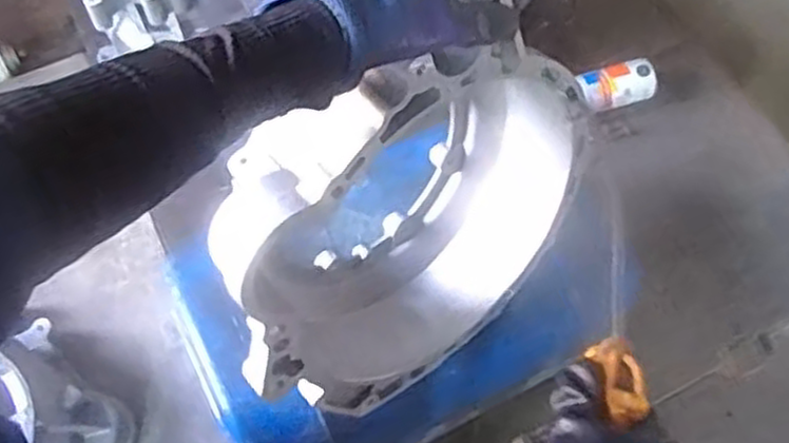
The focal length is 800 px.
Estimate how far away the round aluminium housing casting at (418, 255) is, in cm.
66.2
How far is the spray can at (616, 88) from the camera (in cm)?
120.2
